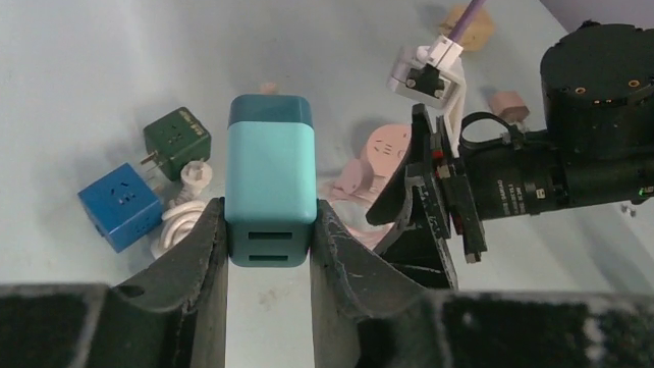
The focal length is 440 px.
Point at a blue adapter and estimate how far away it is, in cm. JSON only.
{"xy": [270, 199], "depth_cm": 12.2}
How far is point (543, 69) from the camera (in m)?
0.242
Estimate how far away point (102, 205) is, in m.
0.427
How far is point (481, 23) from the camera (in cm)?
69.3
